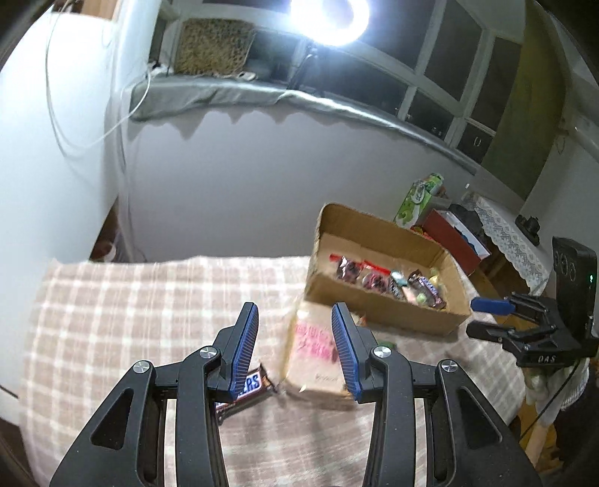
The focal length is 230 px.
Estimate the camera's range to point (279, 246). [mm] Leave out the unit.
897
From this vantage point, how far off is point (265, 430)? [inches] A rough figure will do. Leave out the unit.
7
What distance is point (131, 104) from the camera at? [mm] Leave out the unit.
379
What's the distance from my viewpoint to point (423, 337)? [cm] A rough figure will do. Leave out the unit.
29
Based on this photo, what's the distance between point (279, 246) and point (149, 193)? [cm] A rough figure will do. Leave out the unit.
52
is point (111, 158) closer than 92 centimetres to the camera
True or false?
True
